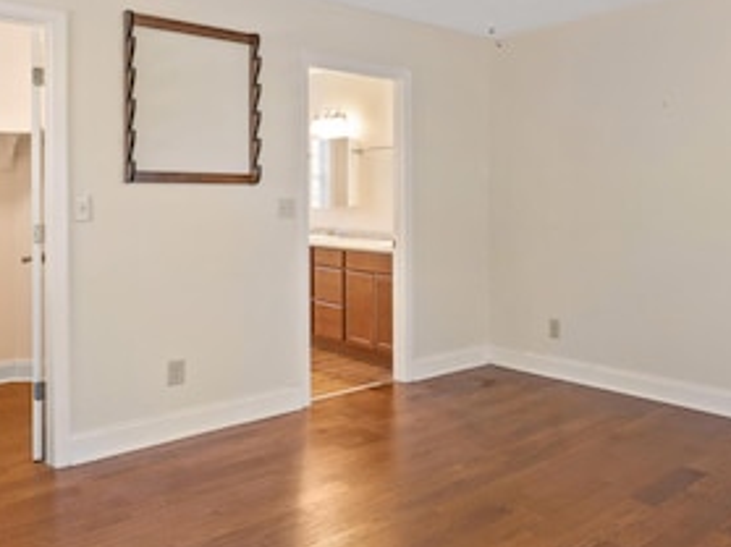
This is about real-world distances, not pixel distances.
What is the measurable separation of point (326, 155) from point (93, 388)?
3312 millimetres

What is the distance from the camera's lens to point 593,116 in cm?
429

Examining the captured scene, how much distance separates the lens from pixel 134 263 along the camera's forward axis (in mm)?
3731

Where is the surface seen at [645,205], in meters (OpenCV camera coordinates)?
(1.73, -0.42, 4.02)

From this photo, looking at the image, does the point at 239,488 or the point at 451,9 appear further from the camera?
the point at 451,9

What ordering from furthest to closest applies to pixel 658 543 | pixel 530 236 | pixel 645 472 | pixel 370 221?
pixel 370 221, pixel 530 236, pixel 645 472, pixel 658 543

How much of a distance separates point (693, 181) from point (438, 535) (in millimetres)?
2447

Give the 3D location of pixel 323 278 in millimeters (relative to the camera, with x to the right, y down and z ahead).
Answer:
(-289, 16, 5952)

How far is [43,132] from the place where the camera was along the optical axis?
353 centimetres

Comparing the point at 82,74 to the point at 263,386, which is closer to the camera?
the point at 82,74

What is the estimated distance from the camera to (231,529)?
9.25ft

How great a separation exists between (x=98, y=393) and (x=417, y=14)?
282 centimetres

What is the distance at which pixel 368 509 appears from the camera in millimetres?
2901

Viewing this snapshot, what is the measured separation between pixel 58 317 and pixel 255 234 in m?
1.02

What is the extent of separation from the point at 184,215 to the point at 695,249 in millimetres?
2818

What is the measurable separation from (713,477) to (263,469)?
6.58ft

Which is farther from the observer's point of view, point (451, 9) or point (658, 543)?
point (451, 9)

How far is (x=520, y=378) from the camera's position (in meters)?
4.72

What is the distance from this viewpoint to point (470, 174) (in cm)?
500

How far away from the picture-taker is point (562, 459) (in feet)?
10.7

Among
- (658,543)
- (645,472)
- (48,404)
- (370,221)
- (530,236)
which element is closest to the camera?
(658,543)

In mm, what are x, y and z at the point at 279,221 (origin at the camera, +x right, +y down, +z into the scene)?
(-453, -319, 4136)

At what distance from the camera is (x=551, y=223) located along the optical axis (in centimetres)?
466
